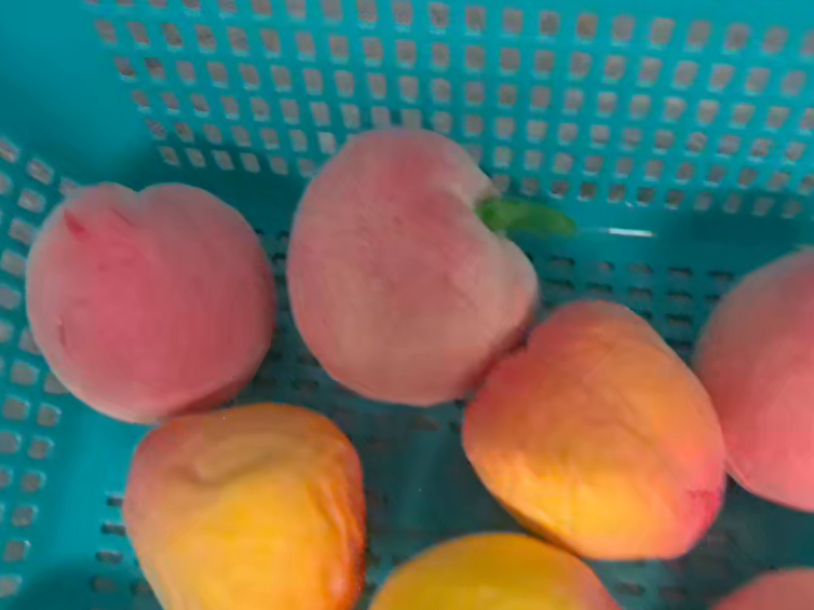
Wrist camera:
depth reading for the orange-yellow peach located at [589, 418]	0.19 meters
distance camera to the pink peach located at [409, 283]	0.20 meters
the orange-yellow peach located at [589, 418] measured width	0.07 meters
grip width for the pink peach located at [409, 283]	0.06 meters
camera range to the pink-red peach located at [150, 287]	0.21 meters
